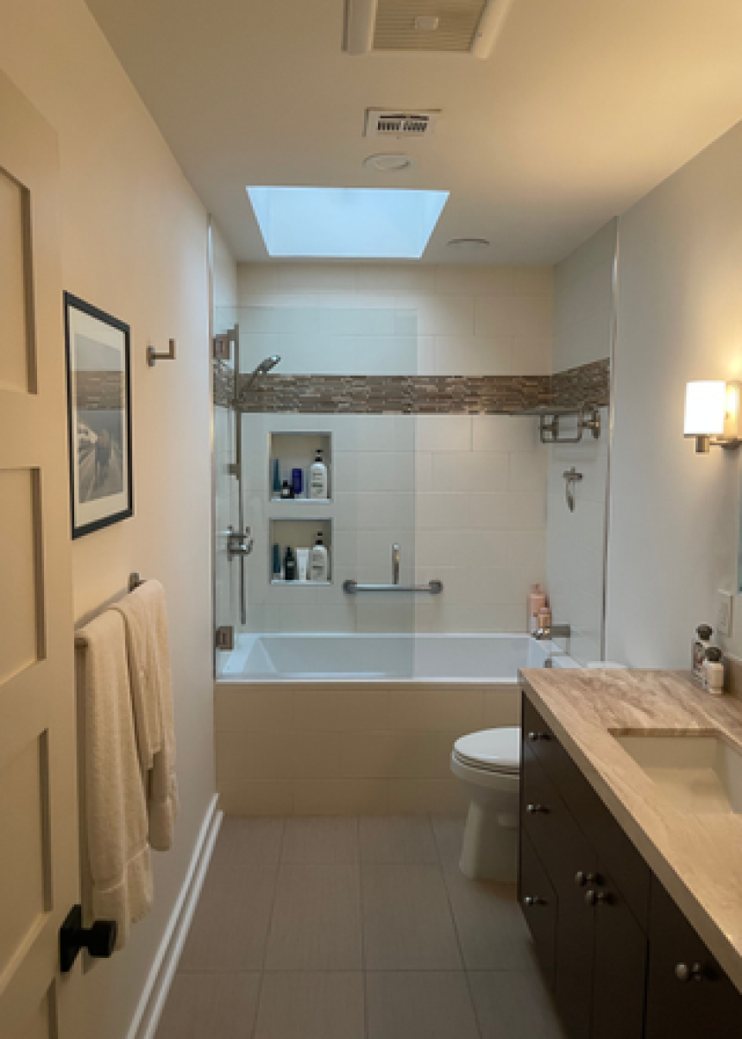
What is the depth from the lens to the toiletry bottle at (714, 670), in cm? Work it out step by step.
Opposite edges: (712, 646), (712, 694)
Actual size across the line of sight ≈ 13.3 cm
Size in the image = 694 - 646 = 48 px
Focal length ≈ 810 px
Distance = focal length * actual size / size in the image = 810 * 13.3 / 48 = 224.4 cm
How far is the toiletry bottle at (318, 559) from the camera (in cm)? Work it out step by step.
Opposite edges: (319, 531), (319, 582)
Actual size across the line of sight ≈ 22.8 cm
Size in the image = 582 - 531 = 51 px
Distance = focal length * actual size / size in the image = 810 * 22.8 / 51 = 362.1 cm
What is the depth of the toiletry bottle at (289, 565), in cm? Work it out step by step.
Opposite edges: (290, 546), (290, 581)
Actual size across the line of sight ≈ 15.3 cm
Size in the image = 581 - 546 = 35 px
Distance = focal length * actual size / size in the image = 810 * 15.3 / 35 = 354.1 cm
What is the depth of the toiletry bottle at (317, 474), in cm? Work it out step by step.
Opposite edges: (318, 449), (318, 499)
Actual size across the line of sight ≈ 22.2 cm
Size in the image = 499 - 449 = 50 px
Distance = focal length * actual size / size in the image = 810 * 22.2 / 50 = 359.6 cm
